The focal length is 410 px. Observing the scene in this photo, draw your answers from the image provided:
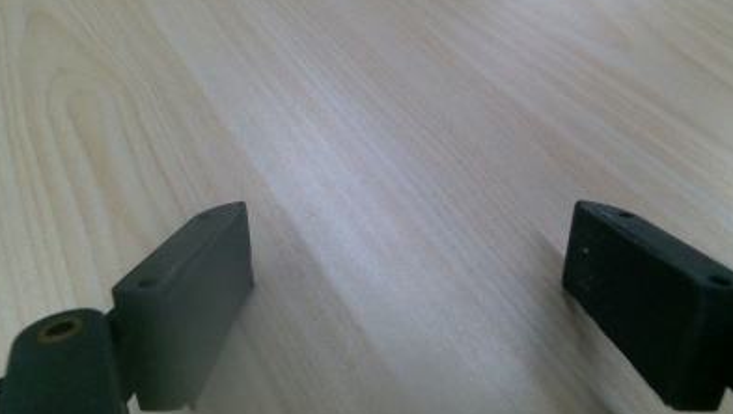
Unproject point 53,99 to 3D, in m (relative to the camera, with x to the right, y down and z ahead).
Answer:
(-0.104, -0.036, 0.135)

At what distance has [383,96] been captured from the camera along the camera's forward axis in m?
0.133

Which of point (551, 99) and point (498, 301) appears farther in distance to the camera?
point (551, 99)

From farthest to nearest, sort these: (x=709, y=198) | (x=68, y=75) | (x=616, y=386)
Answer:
(x=68, y=75), (x=709, y=198), (x=616, y=386)

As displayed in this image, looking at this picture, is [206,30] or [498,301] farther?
[206,30]

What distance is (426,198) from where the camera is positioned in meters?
0.115

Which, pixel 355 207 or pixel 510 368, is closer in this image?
pixel 510 368

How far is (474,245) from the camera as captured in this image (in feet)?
0.353

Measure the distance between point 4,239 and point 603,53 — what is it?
19.5cm

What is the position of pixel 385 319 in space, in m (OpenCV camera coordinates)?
(0.005, 0.027, 0.099)

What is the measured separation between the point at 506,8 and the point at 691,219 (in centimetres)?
9.8

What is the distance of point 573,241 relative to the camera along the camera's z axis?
85 mm

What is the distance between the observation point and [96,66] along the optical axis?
142 millimetres

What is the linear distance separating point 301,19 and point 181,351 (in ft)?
0.421

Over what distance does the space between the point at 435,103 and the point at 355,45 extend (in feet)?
0.126

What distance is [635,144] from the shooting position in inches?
4.81

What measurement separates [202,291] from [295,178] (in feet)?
0.179

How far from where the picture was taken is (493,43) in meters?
0.144

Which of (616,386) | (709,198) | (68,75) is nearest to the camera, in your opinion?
(616,386)

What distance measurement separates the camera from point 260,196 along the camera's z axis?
0.116 meters

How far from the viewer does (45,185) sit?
0.119m

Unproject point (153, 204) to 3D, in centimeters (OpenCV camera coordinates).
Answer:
(-6.0, -0.1, 11.5)

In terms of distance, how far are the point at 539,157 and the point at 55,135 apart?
15.1 cm
